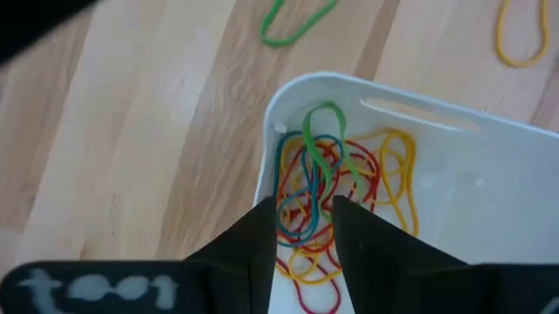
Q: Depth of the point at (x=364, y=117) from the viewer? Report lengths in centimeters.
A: 18.6
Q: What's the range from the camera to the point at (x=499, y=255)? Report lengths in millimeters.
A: 195
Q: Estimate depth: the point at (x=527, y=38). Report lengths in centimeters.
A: 18.2
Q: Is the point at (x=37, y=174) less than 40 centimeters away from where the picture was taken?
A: yes
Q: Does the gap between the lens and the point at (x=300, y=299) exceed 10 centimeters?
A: yes
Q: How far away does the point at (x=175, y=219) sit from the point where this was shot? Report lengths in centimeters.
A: 20.1
